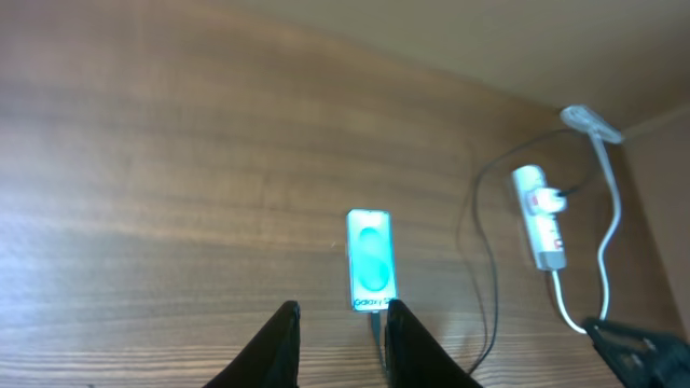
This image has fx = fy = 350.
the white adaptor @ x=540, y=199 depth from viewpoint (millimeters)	638
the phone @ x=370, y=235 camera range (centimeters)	51.7
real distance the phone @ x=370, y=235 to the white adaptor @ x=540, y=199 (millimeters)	348
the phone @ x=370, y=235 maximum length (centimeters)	14.4
